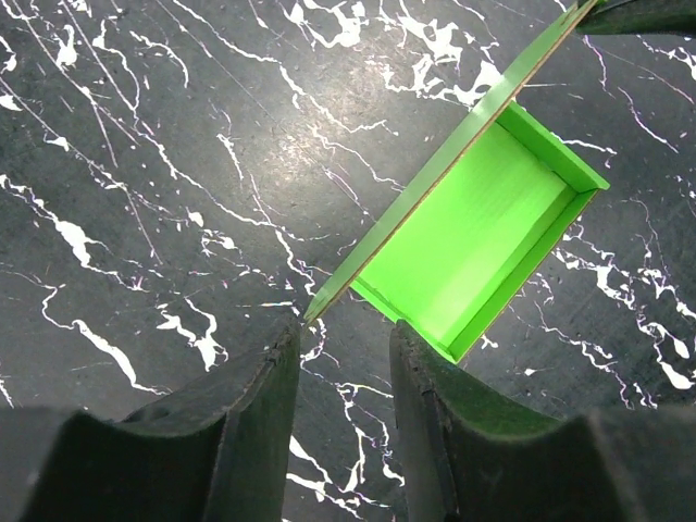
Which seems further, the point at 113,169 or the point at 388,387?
the point at 388,387

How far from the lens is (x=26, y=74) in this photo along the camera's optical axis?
9.89 inches

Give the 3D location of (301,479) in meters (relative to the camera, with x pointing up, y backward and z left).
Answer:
(-0.134, -0.287, 0.028)

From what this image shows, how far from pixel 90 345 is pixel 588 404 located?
30.4cm

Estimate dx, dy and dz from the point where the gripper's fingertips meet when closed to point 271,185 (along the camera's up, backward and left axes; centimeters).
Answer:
(6.2, -11.7, 4.2)

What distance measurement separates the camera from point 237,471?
0.219 feet

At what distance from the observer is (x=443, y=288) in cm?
27.4

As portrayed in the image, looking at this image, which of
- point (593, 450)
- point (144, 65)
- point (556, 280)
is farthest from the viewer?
point (556, 280)

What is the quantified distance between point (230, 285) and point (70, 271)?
0.294 feet

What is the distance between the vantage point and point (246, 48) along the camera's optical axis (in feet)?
0.843

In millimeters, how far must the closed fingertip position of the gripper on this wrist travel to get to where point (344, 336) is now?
132

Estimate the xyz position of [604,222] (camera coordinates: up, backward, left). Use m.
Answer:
(0.023, -0.281, -0.154)

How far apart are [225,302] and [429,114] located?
0.158m

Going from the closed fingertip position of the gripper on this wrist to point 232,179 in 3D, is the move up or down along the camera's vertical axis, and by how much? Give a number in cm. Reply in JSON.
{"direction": "up", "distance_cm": 6.4}

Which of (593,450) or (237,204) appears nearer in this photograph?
(593,450)

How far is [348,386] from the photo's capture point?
282 millimetres

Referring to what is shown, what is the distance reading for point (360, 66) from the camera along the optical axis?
10.31 inches

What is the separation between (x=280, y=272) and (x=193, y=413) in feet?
0.668

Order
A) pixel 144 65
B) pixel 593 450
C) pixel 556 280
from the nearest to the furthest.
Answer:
pixel 593 450 → pixel 144 65 → pixel 556 280

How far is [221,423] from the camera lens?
0.204 feet

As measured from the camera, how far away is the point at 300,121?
263mm

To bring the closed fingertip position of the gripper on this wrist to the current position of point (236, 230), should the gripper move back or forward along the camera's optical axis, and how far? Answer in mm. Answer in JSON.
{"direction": "forward", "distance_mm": 118}

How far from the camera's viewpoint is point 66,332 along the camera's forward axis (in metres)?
0.267

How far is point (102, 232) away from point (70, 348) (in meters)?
0.070

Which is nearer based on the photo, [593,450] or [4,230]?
[593,450]

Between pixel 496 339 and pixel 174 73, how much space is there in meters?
0.240

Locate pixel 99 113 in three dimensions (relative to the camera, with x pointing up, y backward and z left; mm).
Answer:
(80, -256, 135)
